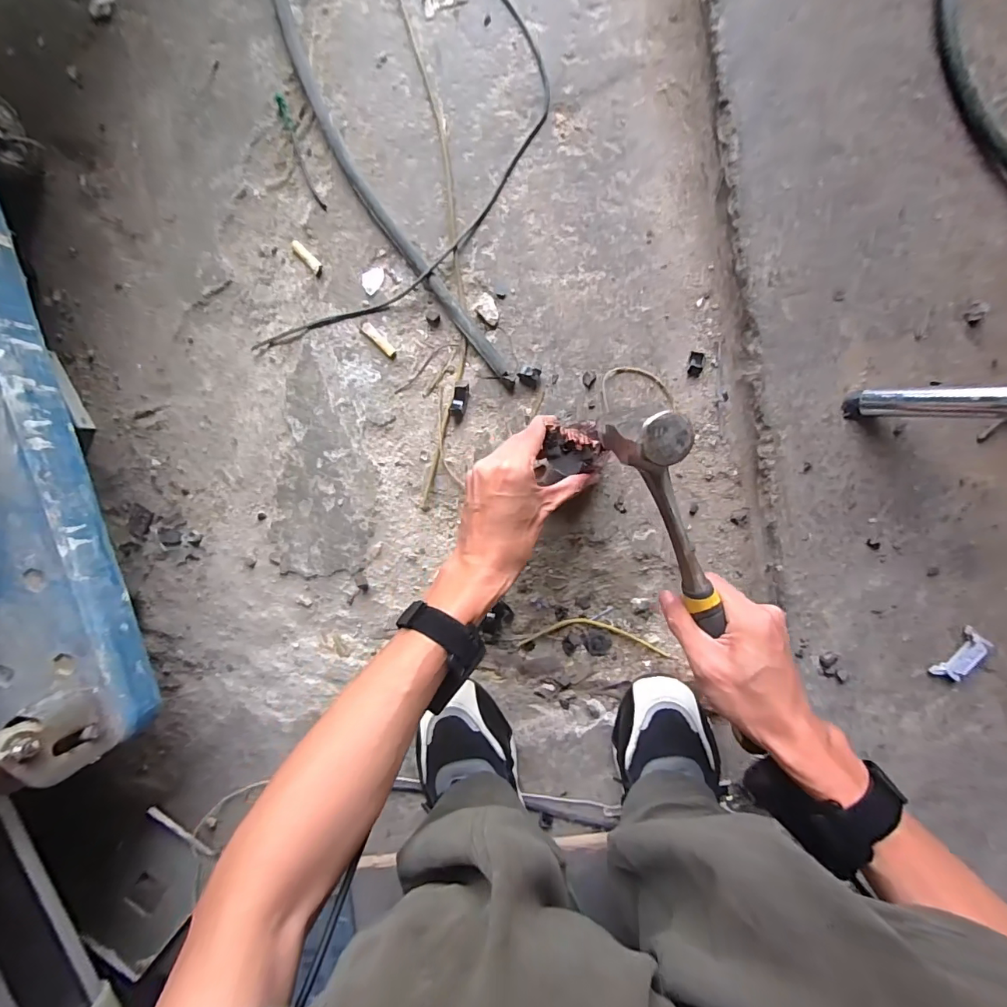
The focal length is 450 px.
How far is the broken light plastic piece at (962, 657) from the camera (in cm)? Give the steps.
Opposite edges: (972, 627), (929, 676)
Actual size ≈ 6.1 cm
Size in pixels = √((972 − 929)² + (676 − 627)²) = 65 px
Distance = focal length × actual size ÷ size in pixels = 450 × 6.1 ÷ 65 = 42.2 cm
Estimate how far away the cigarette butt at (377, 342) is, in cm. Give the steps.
Opposite edges: (362, 324), (396, 357)
Actual size ≈ 4.8 cm
Size in pixels = √((396 − 362)² + (357 − 324)²) = 47 px
Distance = focal length × actual size ÷ size in pixels = 450 × 4.8 ÷ 47 = 46.0 cm
